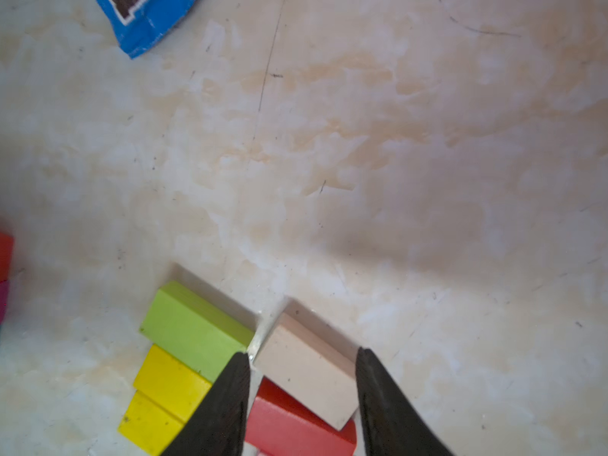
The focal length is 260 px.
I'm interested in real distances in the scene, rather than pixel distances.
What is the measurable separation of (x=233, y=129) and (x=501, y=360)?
197 mm

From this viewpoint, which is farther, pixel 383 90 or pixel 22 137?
pixel 22 137

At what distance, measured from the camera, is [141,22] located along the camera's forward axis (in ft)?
0.442

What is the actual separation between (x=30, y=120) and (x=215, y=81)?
12.6 cm

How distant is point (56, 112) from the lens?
0.157 meters

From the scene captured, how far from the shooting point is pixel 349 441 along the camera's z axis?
14.7 centimetres

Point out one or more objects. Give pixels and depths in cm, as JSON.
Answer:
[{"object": "table", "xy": [399, 236], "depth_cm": 14.6}]

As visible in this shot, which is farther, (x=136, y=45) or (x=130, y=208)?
(x=130, y=208)

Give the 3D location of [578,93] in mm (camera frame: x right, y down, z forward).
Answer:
(140, -64, 129)

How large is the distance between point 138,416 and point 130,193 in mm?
127

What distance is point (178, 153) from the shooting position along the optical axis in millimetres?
152

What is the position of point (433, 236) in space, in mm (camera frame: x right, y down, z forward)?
(72, 4, 144)

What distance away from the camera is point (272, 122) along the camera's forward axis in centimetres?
14.5

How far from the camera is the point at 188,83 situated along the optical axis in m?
0.147

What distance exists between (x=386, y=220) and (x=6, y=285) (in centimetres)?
25.3

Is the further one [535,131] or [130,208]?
[130,208]

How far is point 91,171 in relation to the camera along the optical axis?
0.523ft

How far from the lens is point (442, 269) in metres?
0.145
